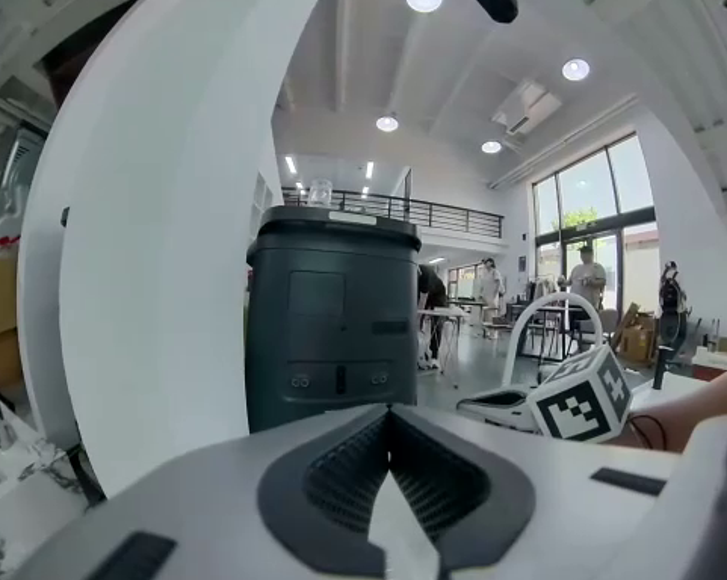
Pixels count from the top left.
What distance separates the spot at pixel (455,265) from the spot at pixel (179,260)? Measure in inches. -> approximately 278.6 inches
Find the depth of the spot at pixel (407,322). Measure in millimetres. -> approximately 704 millimetres
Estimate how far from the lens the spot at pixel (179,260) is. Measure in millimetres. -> approximately 232 millimetres
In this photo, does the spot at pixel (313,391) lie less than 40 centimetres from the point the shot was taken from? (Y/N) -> N
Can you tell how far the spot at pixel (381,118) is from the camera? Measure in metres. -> approximately 4.371 metres
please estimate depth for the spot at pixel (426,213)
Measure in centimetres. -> approximately 586.0 centimetres
